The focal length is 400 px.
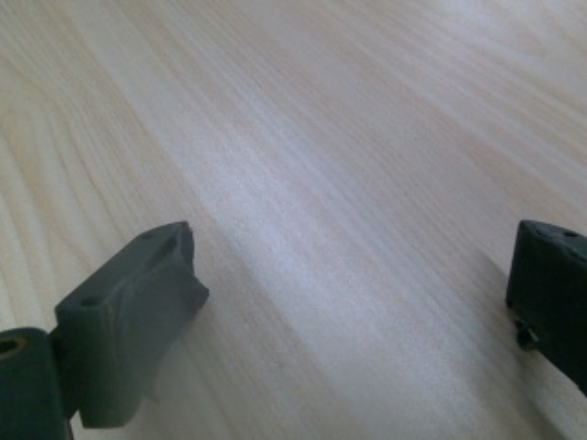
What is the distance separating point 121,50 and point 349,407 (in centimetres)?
14.9

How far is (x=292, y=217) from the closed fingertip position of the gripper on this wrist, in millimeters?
17

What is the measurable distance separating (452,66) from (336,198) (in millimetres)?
72

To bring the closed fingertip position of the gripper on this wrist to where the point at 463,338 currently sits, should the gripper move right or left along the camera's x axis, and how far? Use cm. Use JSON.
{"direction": "right", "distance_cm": 2.7}

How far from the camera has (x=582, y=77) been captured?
13.7 cm

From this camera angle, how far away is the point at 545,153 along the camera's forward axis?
0.401 ft

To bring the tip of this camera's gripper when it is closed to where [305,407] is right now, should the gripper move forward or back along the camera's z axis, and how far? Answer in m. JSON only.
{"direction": "back", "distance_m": 0.020}

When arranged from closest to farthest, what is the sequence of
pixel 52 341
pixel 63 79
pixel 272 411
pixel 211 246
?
pixel 52 341 → pixel 272 411 → pixel 211 246 → pixel 63 79

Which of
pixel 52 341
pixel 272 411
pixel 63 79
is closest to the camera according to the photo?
pixel 52 341

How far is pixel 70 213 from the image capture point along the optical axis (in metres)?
0.12

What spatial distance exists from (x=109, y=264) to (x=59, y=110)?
0.10m

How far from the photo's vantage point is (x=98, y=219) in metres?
0.12

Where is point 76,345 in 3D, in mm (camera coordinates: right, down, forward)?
(-32, 19, 60)

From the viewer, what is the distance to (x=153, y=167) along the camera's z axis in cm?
12.8

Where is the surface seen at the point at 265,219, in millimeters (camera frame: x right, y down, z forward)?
(-8, 0, 116)

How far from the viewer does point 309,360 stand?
0.317ft

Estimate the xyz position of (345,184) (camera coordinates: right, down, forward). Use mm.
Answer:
(16, -11, 121)

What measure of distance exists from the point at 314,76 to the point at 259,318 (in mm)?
89

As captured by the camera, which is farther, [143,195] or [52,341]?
[143,195]

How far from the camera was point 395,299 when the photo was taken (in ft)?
0.34

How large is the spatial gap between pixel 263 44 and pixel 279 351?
11.4 centimetres

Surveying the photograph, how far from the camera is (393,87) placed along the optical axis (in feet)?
0.46

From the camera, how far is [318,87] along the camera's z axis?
0.464 ft

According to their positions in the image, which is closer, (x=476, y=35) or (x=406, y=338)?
(x=406, y=338)

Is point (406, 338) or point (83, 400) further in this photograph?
point (406, 338)

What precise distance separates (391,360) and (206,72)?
116 millimetres

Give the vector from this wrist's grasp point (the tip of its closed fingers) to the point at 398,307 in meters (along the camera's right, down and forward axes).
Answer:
(0.012, 0.016, -0.010)
